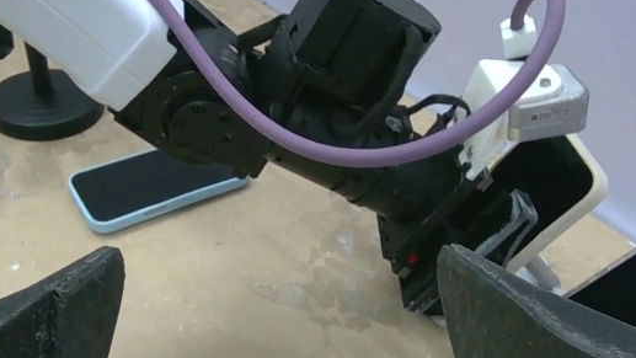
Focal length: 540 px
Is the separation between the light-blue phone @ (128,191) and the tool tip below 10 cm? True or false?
false
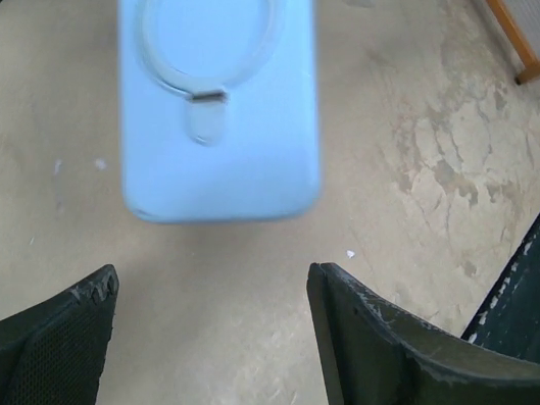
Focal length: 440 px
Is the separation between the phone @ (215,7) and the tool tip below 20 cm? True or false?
true
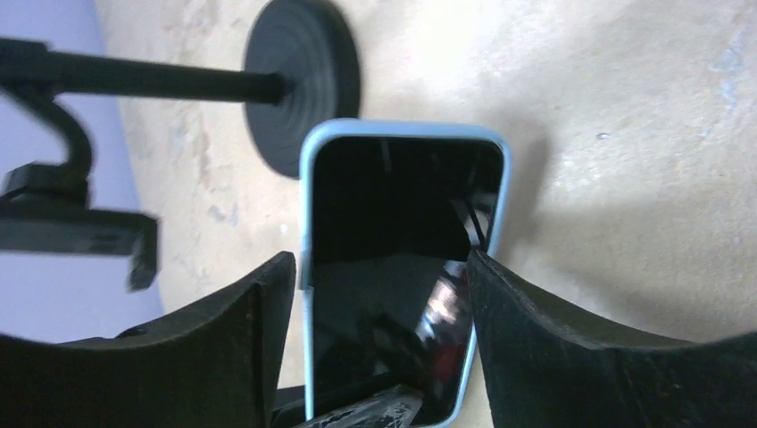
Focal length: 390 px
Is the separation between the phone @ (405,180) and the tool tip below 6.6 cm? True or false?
true
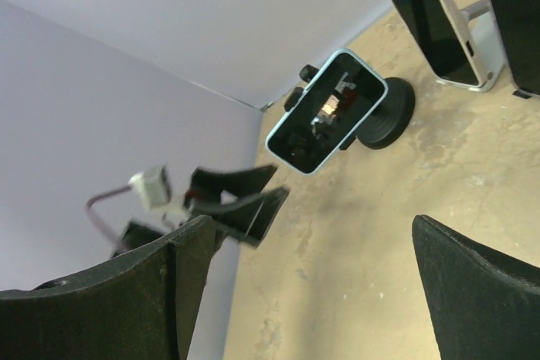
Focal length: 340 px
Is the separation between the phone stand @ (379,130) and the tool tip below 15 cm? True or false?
false
